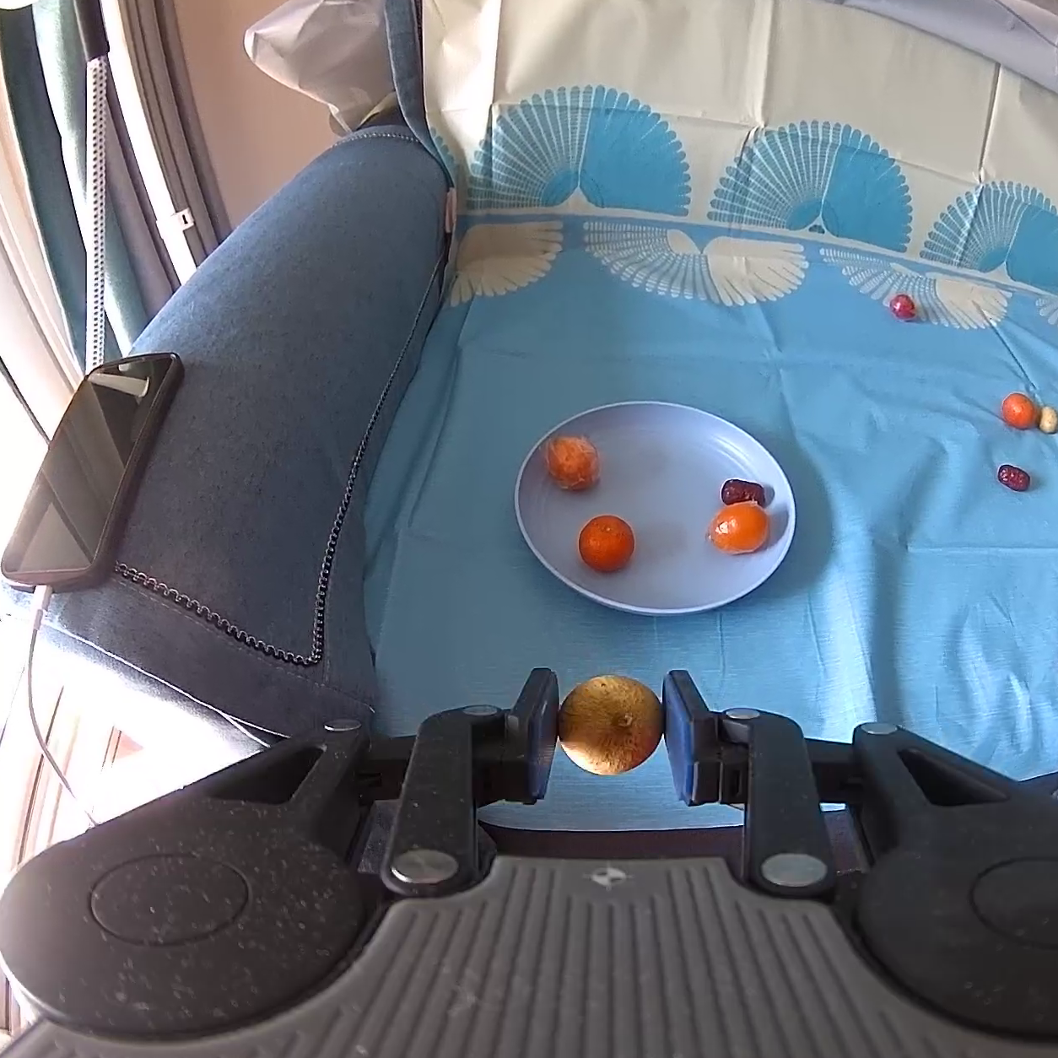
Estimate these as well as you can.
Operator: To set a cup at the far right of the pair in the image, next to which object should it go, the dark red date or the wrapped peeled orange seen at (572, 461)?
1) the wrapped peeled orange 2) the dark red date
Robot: 2)
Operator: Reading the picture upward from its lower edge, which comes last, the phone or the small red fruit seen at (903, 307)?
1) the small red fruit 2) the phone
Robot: 1)
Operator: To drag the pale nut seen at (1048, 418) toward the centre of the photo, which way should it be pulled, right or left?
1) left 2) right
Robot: 1)
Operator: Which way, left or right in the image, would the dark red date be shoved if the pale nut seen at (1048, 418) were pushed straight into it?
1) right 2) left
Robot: 2)
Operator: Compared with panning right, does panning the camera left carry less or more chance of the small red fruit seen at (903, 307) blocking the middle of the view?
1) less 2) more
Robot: 1)
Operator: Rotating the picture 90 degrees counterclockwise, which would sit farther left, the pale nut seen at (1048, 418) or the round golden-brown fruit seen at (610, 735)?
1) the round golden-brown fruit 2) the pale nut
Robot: 2)
